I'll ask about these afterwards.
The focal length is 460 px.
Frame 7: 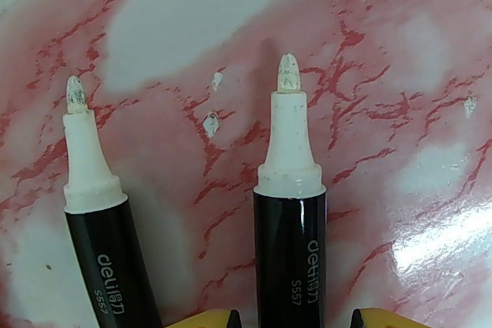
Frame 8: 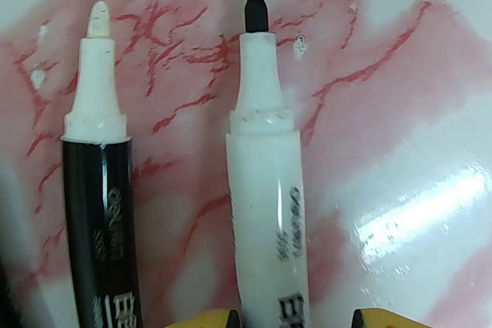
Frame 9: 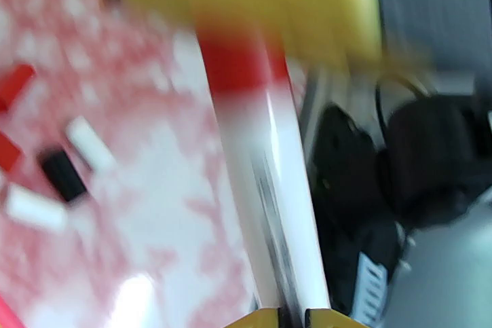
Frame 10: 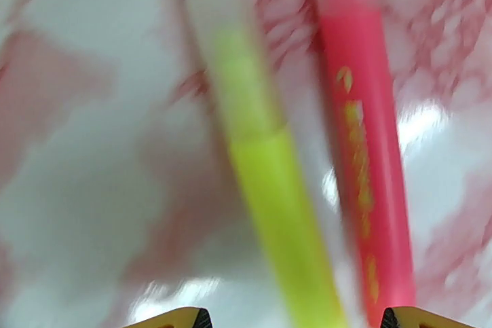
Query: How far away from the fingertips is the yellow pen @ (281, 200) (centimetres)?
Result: 3
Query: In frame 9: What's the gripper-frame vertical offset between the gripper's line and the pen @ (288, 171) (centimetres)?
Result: up: 3
